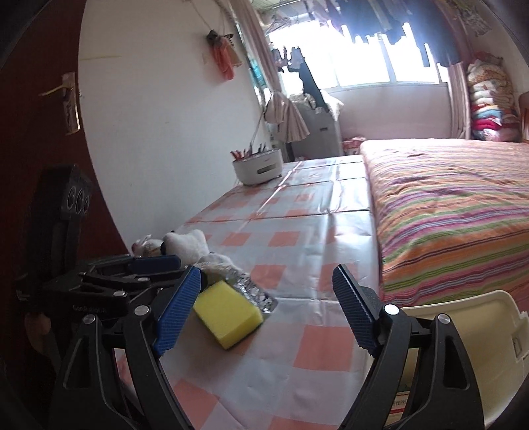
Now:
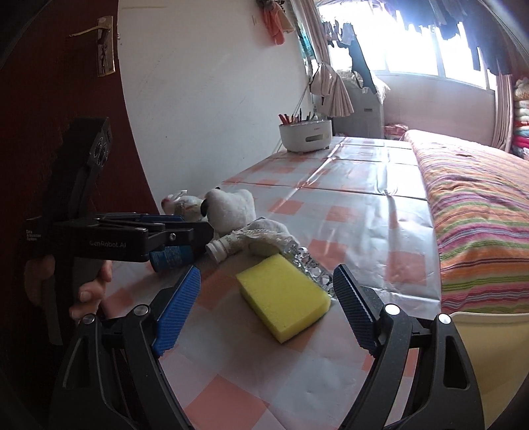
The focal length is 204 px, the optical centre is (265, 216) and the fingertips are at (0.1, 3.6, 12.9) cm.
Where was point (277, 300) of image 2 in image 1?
[218, 316]
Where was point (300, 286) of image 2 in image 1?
[235, 304]
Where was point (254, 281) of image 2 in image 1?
[203, 304]
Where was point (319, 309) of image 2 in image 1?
[250, 321]
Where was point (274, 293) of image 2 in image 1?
[216, 311]
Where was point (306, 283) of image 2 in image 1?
[242, 302]
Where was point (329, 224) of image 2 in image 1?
[271, 249]
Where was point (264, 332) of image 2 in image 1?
[214, 343]
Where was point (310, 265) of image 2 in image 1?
[250, 286]
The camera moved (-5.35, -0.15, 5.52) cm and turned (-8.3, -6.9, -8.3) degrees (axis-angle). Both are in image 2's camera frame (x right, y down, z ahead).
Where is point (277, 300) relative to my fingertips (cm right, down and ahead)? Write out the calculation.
Match in image 1: (218, 316)
Lens distortion: too large to triangulate
Depth ≈ 18.0 cm
Right of the camera ≈ 1.1 cm
Down from the camera ≈ 7.9 cm
From the fingertips = (right, down, depth) - fingertips = (1.1, 7.9, 18.0) - (0.1, 3.6, 12.9) = (1.0, 4.3, 5.1) cm
Would closing now pinch that exact spot? no
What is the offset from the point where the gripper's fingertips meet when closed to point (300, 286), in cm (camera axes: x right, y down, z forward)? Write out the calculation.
Match in image 1: (235, 304)
Lens distortion: too large to triangulate
Depth ≈ 18.9 cm
Right of the camera ≈ 3.4 cm
Down from the camera ≈ 6.8 cm
From the fingertips = (right, down, depth) - fingertips = (3.4, 6.8, 18.9) - (0.1, 3.6, 12.9) = (3.3, 3.2, 6.0) cm
Would closing now pinch that exact spot? no
